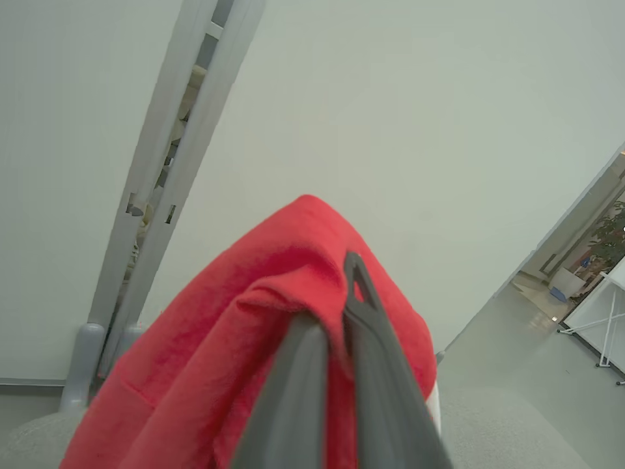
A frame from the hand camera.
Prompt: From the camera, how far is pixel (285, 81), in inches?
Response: 18.7 in.

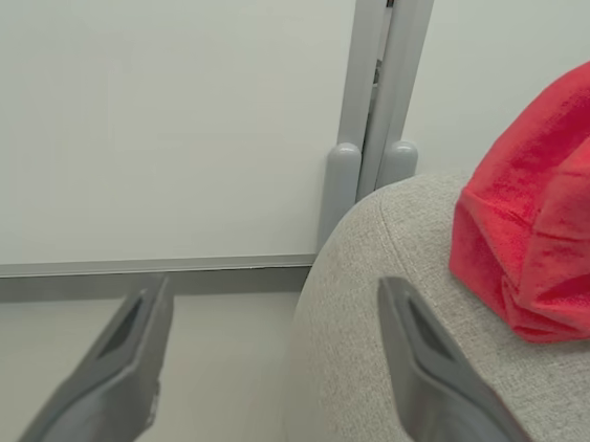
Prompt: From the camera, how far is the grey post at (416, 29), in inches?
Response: 22.0 in.

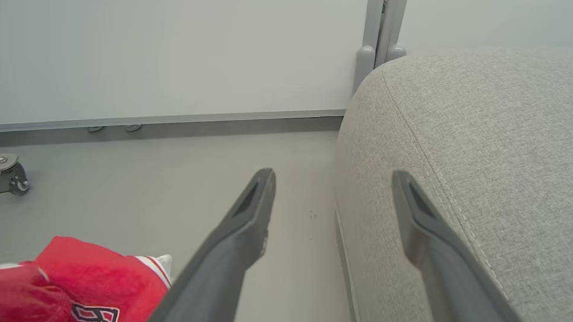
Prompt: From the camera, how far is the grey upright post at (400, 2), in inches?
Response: 21.5 in.

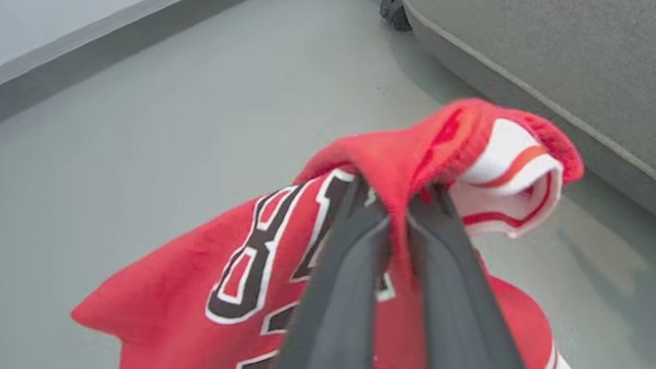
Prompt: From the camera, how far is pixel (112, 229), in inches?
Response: 18.0 in.

